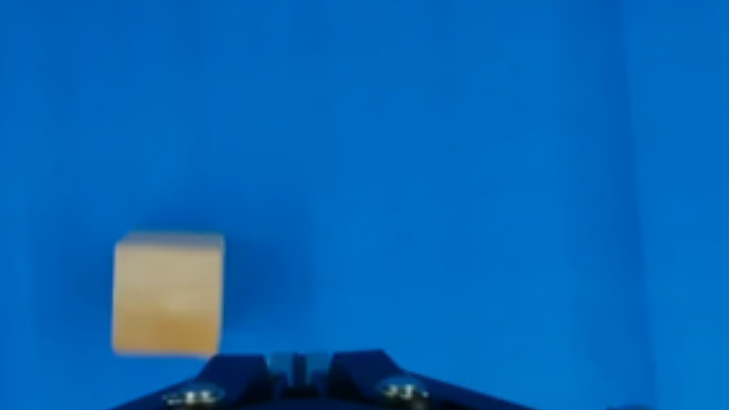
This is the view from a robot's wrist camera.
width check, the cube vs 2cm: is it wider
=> Yes.
